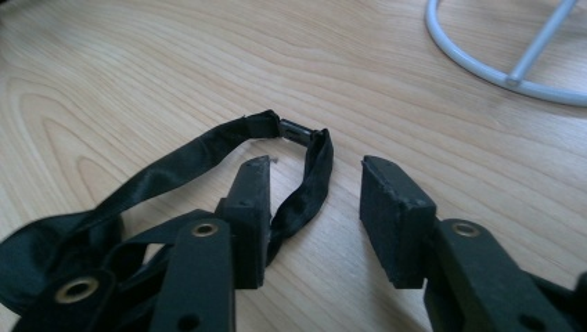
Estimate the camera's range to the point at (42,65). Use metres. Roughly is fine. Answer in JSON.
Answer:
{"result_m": 0.21}
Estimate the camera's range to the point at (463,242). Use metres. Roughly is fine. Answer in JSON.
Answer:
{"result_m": 0.06}
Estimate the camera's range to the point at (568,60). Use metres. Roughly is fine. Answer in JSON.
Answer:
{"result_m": 0.14}
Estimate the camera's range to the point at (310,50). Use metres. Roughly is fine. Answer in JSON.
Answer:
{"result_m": 0.17}
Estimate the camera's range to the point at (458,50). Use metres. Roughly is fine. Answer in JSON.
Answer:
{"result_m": 0.15}
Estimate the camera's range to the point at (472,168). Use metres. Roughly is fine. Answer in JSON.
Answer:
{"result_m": 0.12}
